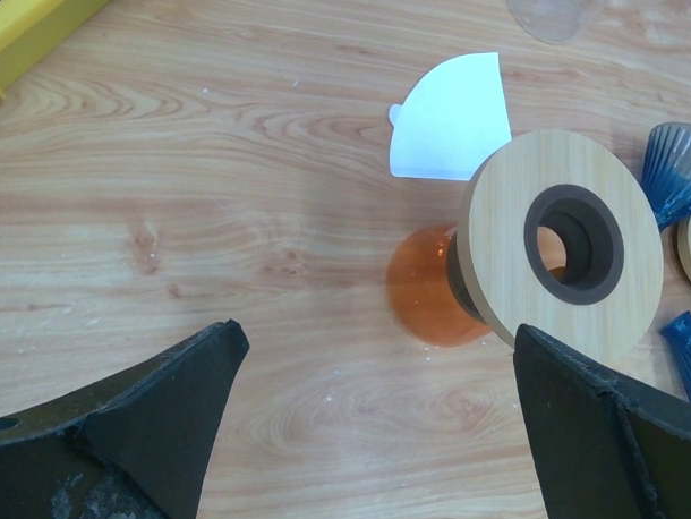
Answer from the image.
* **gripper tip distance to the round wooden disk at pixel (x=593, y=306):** 138 mm
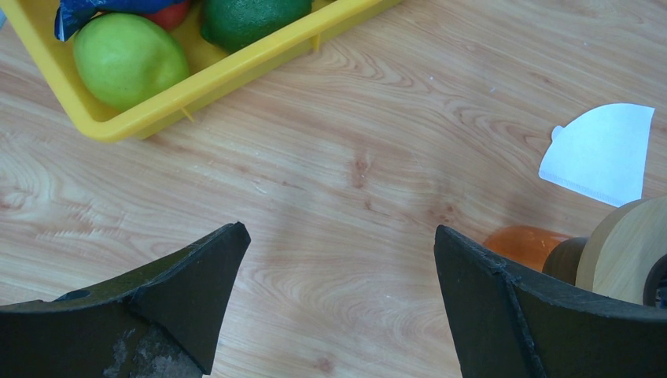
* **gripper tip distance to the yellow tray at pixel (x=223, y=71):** 157 mm
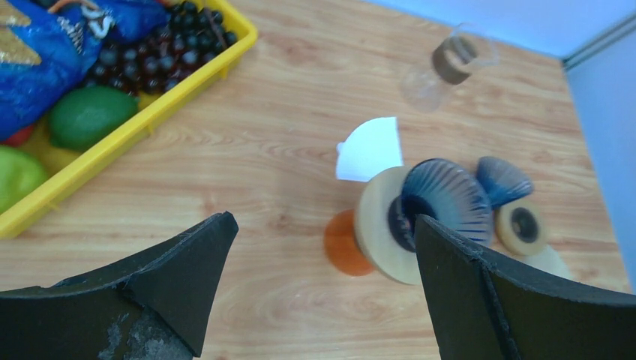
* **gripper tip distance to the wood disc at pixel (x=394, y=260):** 175 mm
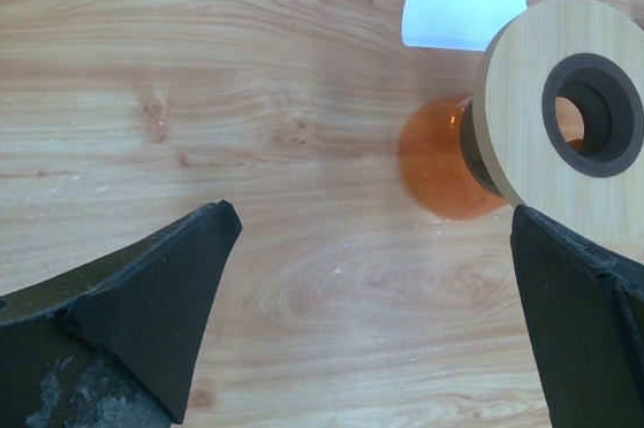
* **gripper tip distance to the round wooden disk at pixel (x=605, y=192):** 137 mm
